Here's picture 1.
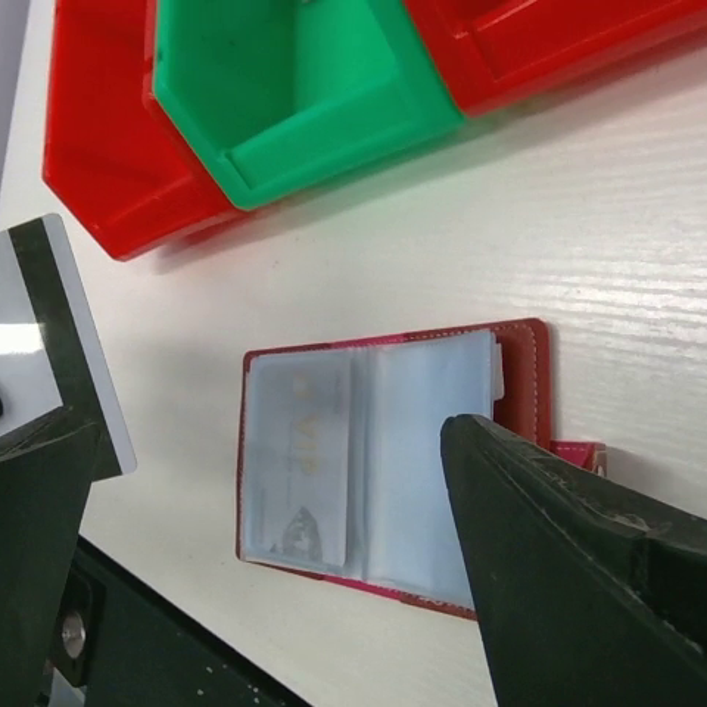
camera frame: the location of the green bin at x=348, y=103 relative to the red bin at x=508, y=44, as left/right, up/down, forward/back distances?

Left by 45 millimeters, down by 3 millimeters and forward by 41 millimeters.

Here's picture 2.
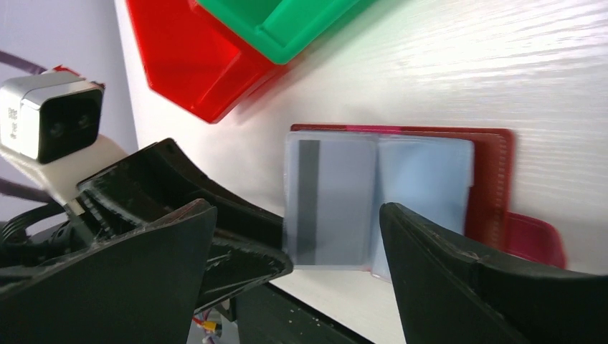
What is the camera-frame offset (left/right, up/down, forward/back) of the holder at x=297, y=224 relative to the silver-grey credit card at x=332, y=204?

Left by 22 millimeters, down by 14 millimeters and forward by 4 millimeters.

